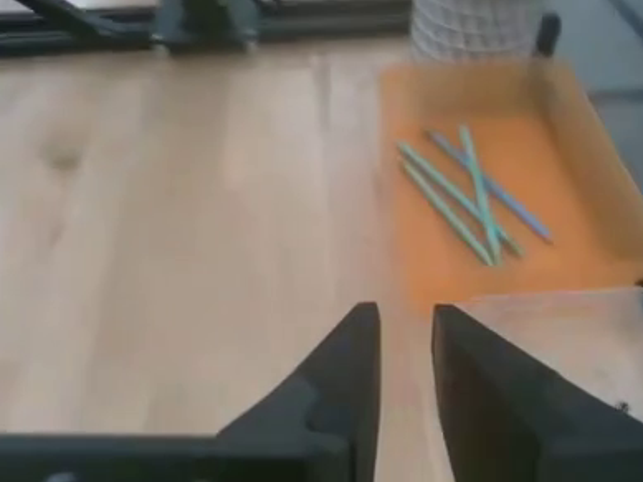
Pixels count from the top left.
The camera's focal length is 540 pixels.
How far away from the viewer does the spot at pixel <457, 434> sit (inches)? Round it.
The depth is 4 inches.

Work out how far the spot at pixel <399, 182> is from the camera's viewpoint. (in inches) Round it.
I'd estimate 21 inches.

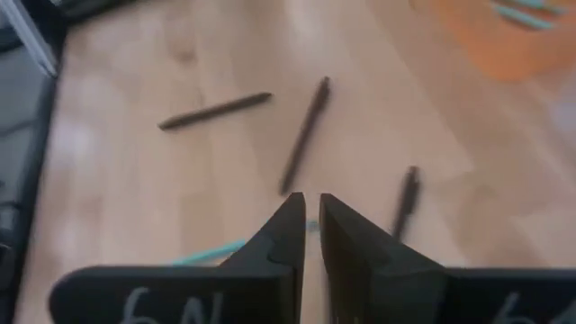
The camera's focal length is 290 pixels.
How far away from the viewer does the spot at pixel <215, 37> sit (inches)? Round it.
The depth is 17 inches.

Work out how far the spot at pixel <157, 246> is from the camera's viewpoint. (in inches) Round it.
I'd estimate 12 inches.

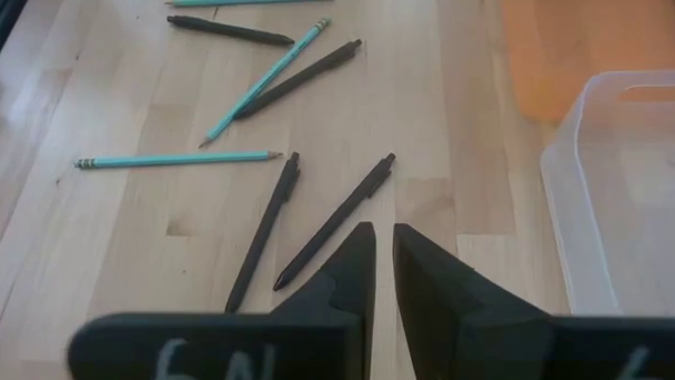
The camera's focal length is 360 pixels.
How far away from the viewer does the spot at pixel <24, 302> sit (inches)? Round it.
The depth is 11 inches.

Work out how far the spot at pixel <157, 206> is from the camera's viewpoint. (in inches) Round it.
I'd estimate 12 inches.

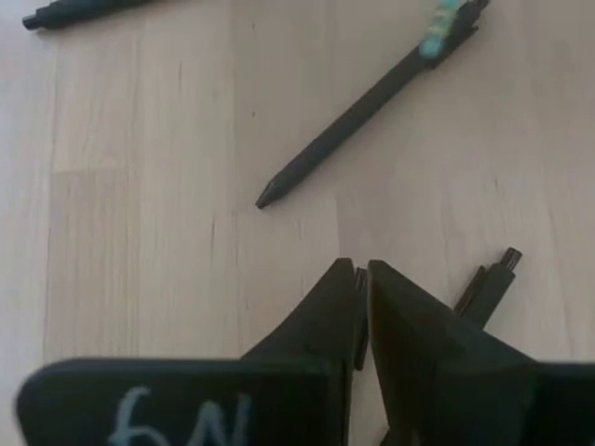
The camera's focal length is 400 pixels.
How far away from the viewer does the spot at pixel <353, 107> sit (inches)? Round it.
The depth is 8 inches.

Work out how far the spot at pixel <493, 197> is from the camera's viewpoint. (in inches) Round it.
I'd estimate 7 inches.

